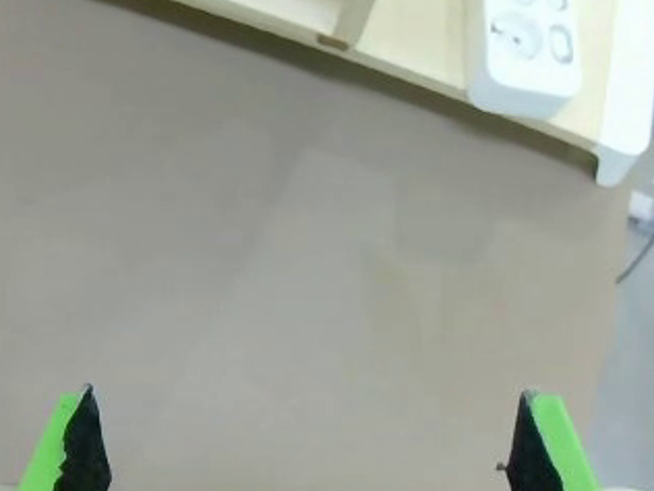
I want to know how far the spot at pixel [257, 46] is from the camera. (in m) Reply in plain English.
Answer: Seen from the camera, the spot at pixel [257, 46] lies at a depth of 0.548 m.
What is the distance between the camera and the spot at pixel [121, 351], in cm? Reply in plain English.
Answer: The spot at pixel [121, 351] is at a depth of 48.0 cm.
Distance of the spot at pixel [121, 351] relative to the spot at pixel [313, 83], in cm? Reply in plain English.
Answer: The real-world distance between the spot at pixel [313, 83] and the spot at pixel [121, 351] is approximately 23.8 cm.
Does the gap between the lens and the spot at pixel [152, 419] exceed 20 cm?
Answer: Yes
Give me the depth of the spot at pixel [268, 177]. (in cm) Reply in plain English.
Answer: The spot at pixel [268, 177] sits 52.5 cm from the camera.
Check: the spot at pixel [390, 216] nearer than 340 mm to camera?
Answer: No
